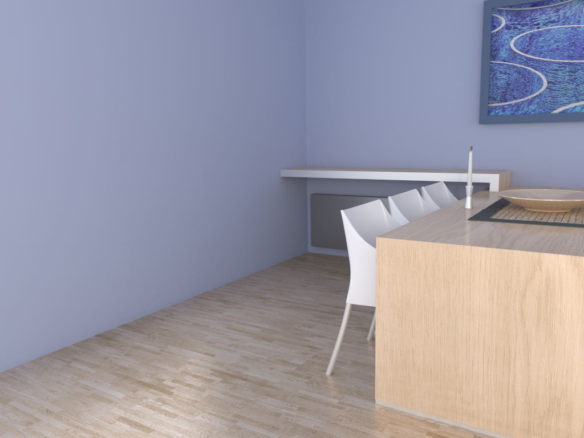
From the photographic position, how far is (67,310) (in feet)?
9.14

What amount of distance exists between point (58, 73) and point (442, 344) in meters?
2.30

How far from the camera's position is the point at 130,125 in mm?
3063

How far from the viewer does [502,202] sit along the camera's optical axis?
2.96m

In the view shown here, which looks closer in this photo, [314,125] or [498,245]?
[498,245]

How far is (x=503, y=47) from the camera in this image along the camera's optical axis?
12.3 feet

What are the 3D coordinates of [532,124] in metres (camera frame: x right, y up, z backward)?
(1.79, 0.70, -3.77)

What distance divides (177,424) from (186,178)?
6.12ft

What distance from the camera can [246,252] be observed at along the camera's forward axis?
4.14 metres

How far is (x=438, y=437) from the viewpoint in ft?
6.22

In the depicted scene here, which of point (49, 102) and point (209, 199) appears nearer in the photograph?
point (49, 102)

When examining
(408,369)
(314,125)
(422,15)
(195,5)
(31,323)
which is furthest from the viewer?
(314,125)

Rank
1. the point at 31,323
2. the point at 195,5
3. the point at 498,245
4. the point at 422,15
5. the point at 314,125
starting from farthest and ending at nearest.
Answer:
the point at 314,125
the point at 422,15
the point at 195,5
the point at 31,323
the point at 498,245

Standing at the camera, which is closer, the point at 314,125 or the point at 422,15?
the point at 422,15

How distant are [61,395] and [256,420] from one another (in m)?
0.92

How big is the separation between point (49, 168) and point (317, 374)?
5.68 ft

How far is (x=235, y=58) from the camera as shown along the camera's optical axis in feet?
12.7

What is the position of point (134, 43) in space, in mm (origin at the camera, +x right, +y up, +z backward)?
(-948, 1058, -3051)

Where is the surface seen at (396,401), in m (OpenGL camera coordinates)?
(0.43, -0.75, -2.09)

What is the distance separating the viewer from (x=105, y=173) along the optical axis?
2.94 metres

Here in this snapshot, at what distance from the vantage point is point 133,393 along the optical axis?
227 centimetres

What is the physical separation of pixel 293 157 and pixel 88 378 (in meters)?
2.78

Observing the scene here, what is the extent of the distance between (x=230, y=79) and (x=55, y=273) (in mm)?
1921
